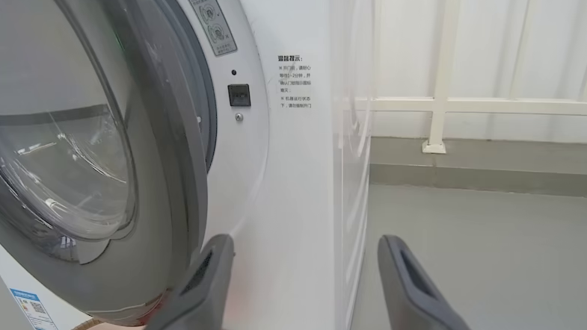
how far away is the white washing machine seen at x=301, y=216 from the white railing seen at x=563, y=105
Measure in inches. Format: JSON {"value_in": 39.5}
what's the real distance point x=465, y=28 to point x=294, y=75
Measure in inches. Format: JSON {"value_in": 36.6}
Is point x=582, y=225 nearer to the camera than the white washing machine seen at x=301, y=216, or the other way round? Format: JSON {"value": "white washing machine seen at x=301, y=216"}
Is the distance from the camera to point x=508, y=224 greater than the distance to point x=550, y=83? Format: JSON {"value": false}
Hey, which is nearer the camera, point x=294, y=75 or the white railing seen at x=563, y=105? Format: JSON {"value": "point x=294, y=75"}
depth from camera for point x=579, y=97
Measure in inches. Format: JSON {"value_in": 40.5}
